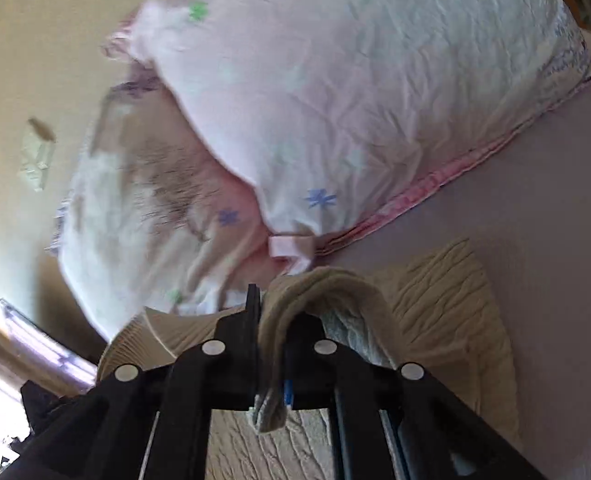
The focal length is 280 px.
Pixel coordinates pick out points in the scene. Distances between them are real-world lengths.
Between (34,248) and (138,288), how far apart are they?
57.6 cm

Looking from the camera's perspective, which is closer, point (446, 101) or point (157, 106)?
point (446, 101)

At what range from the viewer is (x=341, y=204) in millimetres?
243

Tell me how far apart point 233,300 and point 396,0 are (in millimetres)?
333

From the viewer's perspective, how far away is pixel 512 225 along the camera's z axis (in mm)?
163

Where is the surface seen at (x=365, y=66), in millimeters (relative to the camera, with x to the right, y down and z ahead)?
(50, -115, 161)

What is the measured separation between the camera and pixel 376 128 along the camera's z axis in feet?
0.624

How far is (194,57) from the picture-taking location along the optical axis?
199 mm

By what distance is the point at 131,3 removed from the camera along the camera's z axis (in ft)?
0.793

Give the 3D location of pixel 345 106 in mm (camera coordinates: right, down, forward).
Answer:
(37, -94, 183)

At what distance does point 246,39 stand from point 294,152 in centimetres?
9.9

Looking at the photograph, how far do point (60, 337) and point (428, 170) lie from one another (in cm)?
118.8

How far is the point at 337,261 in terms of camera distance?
0.946 feet

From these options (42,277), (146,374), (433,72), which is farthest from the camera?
(42,277)

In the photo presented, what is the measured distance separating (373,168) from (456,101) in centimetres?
8.8

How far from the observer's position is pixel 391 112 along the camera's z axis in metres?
0.180

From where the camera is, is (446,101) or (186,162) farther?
(186,162)

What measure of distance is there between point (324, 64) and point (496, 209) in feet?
0.553

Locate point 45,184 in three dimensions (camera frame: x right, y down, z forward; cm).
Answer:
(-54.8, -11.5, 43.2)

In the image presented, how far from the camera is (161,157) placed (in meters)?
0.285

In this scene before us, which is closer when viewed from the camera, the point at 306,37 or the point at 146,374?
the point at 146,374

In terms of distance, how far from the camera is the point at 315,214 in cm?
25.7

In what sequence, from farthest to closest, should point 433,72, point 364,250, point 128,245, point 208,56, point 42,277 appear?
point 42,277 > point 128,245 > point 364,250 > point 208,56 > point 433,72
